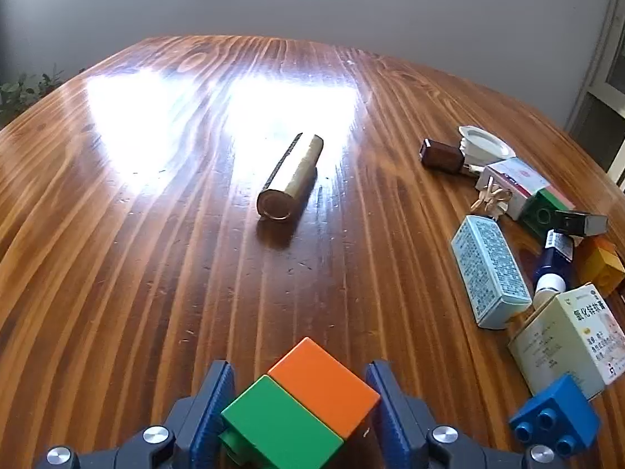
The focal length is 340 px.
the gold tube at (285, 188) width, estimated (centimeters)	2.2
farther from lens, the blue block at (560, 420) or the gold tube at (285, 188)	gold tube
